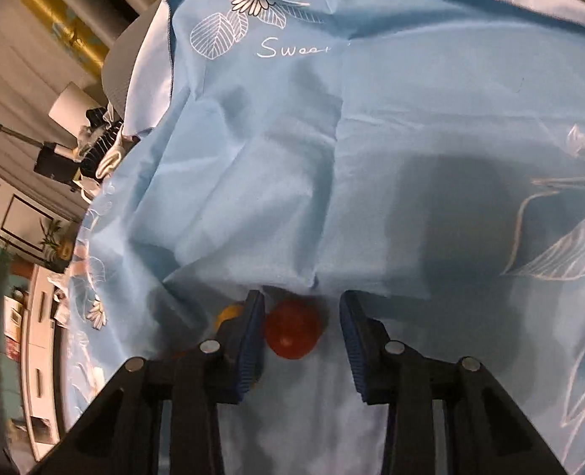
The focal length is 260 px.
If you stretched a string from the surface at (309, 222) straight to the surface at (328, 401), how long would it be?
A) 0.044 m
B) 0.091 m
B
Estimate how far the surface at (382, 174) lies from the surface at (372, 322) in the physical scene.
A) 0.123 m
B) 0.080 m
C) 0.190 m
B
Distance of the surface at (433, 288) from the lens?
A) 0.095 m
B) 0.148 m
A
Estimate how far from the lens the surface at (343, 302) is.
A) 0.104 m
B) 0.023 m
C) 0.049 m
A
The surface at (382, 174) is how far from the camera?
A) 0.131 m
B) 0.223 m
A
